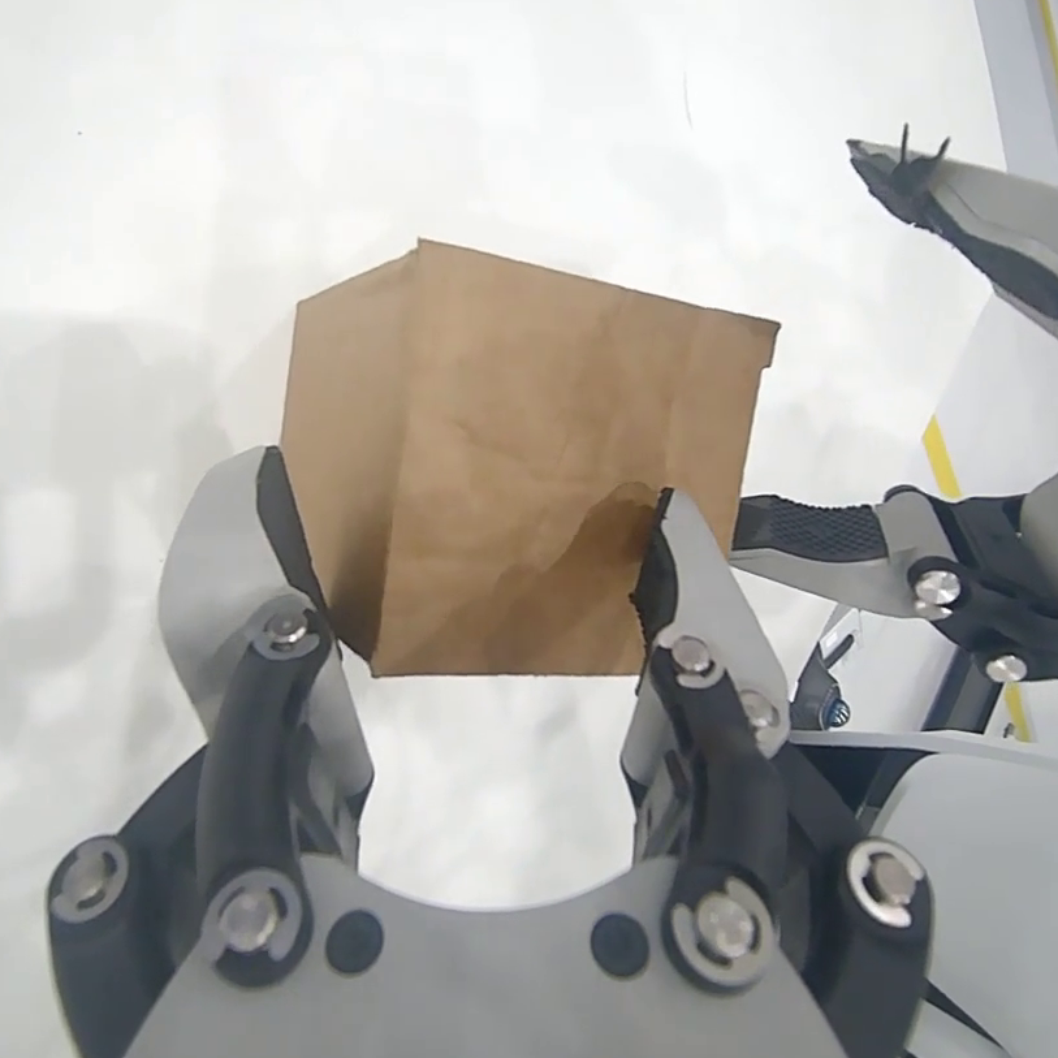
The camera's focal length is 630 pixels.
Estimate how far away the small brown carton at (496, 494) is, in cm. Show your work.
Real size ≈ 8.0 cm
Opposite edges: (454, 674), (550, 270)
Apparent size = √((550 − 454)² + (674 − 270)²) = 415 px
Depth = focal length × real size / apparent size = 630 × 8.0 / 415 = 12.1 cm
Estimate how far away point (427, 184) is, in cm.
19.3
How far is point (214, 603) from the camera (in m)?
0.094
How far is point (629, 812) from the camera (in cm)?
29.6
